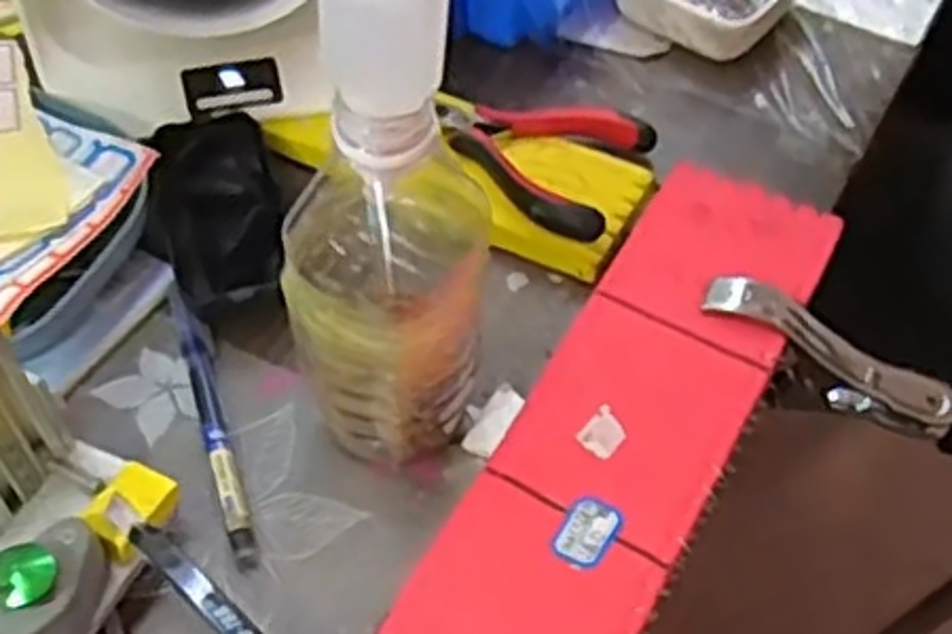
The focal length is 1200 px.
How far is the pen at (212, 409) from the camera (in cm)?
48.8
